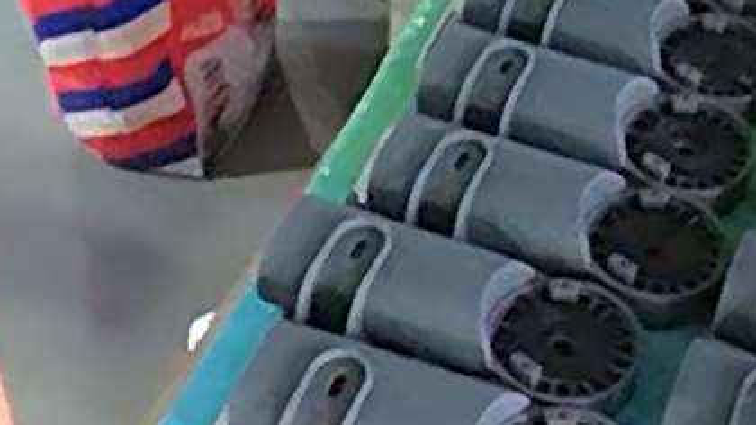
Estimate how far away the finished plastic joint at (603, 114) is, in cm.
64.1
